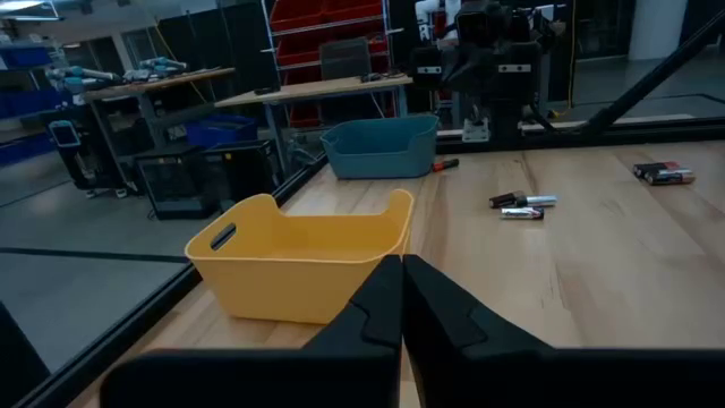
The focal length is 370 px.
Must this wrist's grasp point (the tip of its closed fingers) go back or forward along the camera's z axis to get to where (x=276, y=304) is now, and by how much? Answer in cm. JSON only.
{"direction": "forward", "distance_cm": 21.8}

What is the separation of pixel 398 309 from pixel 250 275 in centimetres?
26.9

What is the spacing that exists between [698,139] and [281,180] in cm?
242.5

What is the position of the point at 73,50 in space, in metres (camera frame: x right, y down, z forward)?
(-3.362, -1.808, 4.177)

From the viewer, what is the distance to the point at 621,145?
2.099 ft

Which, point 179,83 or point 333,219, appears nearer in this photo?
point 333,219

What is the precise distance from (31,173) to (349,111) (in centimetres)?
370.3

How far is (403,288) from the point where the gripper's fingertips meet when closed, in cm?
2.7

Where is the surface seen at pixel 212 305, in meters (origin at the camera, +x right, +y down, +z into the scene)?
(-0.162, 0.104, 0.388)

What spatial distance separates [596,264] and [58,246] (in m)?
3.387

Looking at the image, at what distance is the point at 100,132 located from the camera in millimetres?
3323

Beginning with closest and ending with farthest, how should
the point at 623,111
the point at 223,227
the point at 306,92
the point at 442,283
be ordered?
the point at 442,283
the point at 223,227
the point at 623,111
the point at 306,92

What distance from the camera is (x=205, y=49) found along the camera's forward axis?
13.228ft

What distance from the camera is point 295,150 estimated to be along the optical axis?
3.620m

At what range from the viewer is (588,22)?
4.565 metres

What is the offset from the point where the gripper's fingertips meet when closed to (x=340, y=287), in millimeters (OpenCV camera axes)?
(-30, 46, 188)

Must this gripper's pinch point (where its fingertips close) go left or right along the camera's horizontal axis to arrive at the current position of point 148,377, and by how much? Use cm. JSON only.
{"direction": "left", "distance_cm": 3.1}

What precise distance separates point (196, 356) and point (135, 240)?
298.9 centimetres

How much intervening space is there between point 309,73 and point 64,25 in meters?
3.009

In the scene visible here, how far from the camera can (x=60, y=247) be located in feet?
8.628

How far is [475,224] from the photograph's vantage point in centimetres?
46.4

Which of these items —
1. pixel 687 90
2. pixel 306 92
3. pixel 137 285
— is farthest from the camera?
pixel 687 90

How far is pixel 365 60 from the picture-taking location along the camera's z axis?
331.5 centimetres

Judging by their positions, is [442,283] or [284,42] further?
[284,42]

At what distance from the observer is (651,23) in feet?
14.069

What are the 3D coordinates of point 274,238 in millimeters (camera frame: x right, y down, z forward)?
(-113, 39, 460)
